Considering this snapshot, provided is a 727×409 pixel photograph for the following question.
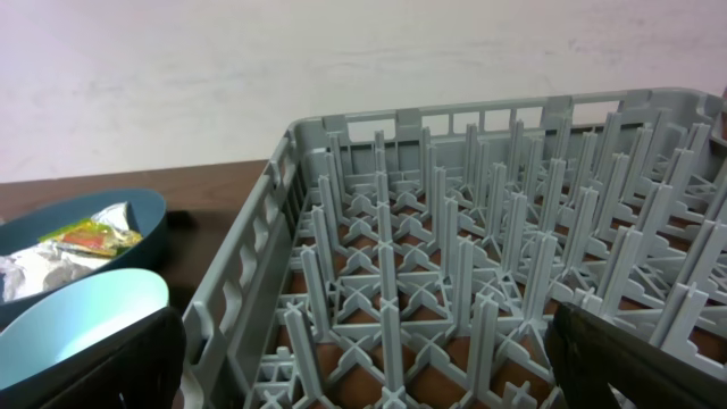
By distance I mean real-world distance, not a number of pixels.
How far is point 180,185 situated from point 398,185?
0.344 metres

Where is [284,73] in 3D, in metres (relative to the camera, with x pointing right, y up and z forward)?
(-0.114, 0.196, 0.557)

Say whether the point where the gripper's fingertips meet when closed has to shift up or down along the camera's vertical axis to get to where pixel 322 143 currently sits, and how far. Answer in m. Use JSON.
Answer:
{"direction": "up", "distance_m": 0.113}

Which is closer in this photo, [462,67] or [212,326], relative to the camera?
[212,326]

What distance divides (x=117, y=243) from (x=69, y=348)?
132mm

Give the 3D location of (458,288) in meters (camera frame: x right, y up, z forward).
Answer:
(0.072, -0.062, 0.269)

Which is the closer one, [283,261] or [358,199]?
[283,261]

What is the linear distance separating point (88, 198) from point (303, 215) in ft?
0.908

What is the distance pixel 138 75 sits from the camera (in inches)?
22.05

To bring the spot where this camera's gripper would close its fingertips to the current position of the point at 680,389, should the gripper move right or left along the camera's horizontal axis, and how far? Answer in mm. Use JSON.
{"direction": "right", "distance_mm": 51}

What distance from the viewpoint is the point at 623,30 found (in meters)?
0.528

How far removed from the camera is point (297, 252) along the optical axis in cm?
38.3

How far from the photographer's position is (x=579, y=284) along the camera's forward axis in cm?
30.0

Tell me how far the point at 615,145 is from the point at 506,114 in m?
0.152

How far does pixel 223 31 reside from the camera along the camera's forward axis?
529 millimetres

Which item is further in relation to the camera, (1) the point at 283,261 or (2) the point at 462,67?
(2) the point at 462,67

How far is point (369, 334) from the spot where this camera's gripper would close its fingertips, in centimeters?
20.5

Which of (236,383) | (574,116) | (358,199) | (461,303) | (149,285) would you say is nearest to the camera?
(236,383)

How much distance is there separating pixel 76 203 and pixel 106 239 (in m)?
0.089

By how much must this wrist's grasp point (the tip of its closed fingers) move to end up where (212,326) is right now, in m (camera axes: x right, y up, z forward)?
(-0.085, -0.037, 0.118)

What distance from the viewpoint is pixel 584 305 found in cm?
26.7

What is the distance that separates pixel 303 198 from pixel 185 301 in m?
0.181

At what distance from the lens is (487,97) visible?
0.575 m

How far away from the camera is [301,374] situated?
0.749 ft

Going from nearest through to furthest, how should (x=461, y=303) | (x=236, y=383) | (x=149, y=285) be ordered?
(x=236, y=383) → (x=461, y=303) → (x=149, y=285)

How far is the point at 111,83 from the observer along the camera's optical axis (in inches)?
22.30

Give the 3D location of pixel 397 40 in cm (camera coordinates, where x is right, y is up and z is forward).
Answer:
(5.4, 23.6, 53.4)
